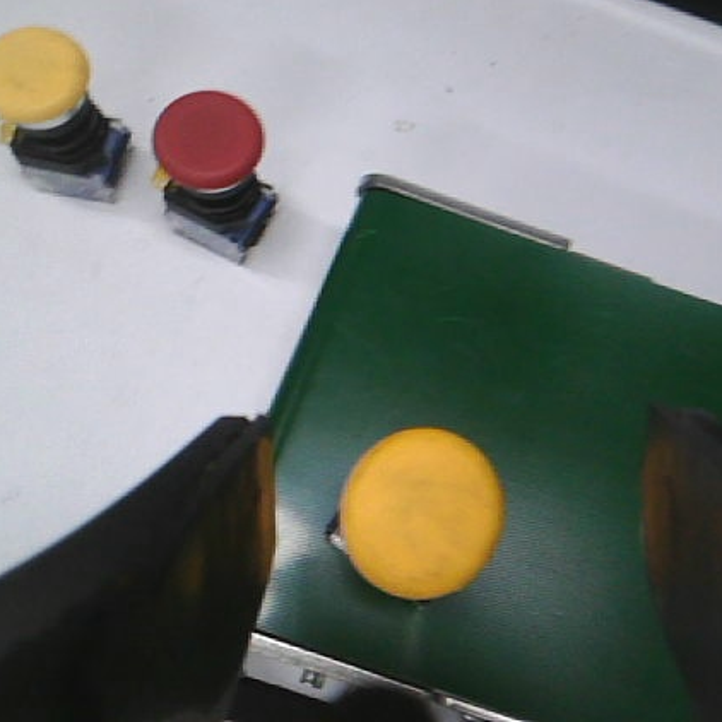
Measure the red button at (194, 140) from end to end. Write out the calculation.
Actual size ≈ 3.7 cm
Edge pixels: (154, 140), (262, 140)
Size in the image = 262 - 154 = 108 px
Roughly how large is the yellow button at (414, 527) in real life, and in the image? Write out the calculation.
Actual size ≈ 4.1 cm
Edge pixels: (383, 590), (460, 437)
Size in the image = √((460 - 383)² + (590 - 437)²) = 171 px
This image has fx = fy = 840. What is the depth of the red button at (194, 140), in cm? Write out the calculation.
Distance = focal length · actual size / size in the image = 840 · 3.7 / 108 = 28.8 cm
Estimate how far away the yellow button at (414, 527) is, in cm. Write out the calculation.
Distance = focal length · actual size / size in the image = 840 · 4.1 / 171 = 20.1 cm
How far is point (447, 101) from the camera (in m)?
0.397
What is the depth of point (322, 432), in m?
0.271
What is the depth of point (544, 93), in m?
0.405
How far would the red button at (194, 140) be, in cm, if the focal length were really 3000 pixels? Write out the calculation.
Distance = focal length · actual size / size in the image = 3000 · 3.7 / 108 = 102.8 cm
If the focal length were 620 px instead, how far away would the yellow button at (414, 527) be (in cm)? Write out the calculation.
Distance = focal length · actual size / size in the image = 620 · 4.1 / 171 = 14.9 cm
